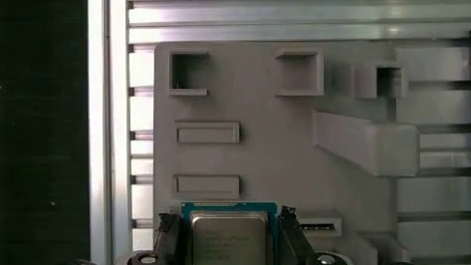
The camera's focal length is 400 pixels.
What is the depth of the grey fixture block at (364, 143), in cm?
23.3
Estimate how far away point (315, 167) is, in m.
0.35
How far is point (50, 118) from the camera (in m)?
1.22
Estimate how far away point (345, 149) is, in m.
0.28
